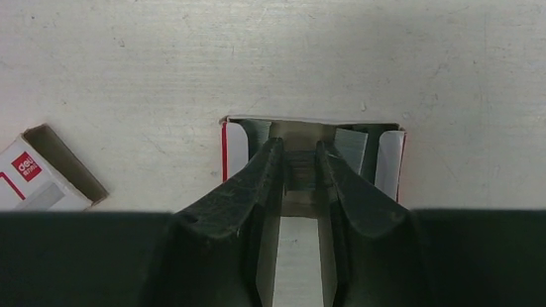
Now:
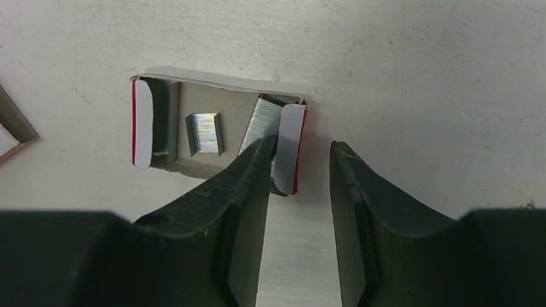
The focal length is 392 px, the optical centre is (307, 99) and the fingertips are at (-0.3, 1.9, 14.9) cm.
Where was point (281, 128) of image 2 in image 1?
[380, 156]
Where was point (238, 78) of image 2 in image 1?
[323, 111]
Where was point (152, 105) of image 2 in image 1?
[247, 147]
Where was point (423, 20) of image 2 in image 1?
[504, 39]
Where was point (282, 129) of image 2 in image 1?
[381, 157]
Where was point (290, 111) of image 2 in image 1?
[389, 138]
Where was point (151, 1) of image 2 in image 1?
[229, 42]
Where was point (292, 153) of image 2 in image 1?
[393, 180]
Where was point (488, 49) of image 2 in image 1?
out of view
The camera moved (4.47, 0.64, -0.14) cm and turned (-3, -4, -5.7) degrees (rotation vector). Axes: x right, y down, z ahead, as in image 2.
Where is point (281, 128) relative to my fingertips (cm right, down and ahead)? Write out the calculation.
In image 1: (380, 156)
Lens distortion: small
Corrected for the turn = (380, 156) rotated by (3, 4, 5.7) degrees = (403, 144)
Parallax in x = 403 − 281 = 122 px
Pixels from centre = 403 − 307 = 96 px
Depth = (focal length × move right − pixels from centre × move ahead) ÷ parallax = (392 × 4.47 − 96 × (-0.14)) ÷ 122 = (1752.24 − (-13.44)) ÷ 122 = 1765.68 ÷ 122 = 14.5 cm
Right of the camera = (x − centre x) × depth ÷ focal length = (281 − 307) × 14.5 ÷ 392 = -1.0 cm
Down from the camera = (y − centre y) × depth ÷ focal length = (128 − 99) × 14.5 ÷ 392 = 1.1 cm
Offset = (right, down, depth) − fingertips = (-1.0, 1.1, 14.5) − (-0.3, 1.9, 14.9) = (-0.7, -0.8, -0.4) cm
Is that point where the fingertips would close? yes
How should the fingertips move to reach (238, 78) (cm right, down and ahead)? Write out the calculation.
In image 1: (323, 111)
Lens distortion: small
Corrected for the turn = (323, 111) rotated by (3, 4, 5.7) degrees = (350, 93)
Parallax in x = 350 − 238 = 112 px
Pixels from centre = 350 − 307 = 43 px
Depth = (focal length × move right − pixels from centre × move ahead) ÷ parallax = (392 × 4.47 − 43 × (-0.14)) ÷ 112 = (1752.24 − (-6.02)) ÷ 112 = 1758.26 ÷ 112 = 15.7 cm
Right of the camera = (x − centre x) × depth ÷ focal length = (238 − 307) × 15.7 ÷ 392 = -2.8 cm
Down from the camera = (y − centre y) × depth ÷ focal length = (78 − 99) × 15.7 ÷ 392 = -0.8 cm
Offset = (right, down, depth) − fingertips = (-2.8, -0.8, 15.7) − (-0.3, 1.9, 14.9) = (-2.5, -2.7, 0.8) cm
Is that point where the fingertips would close? no
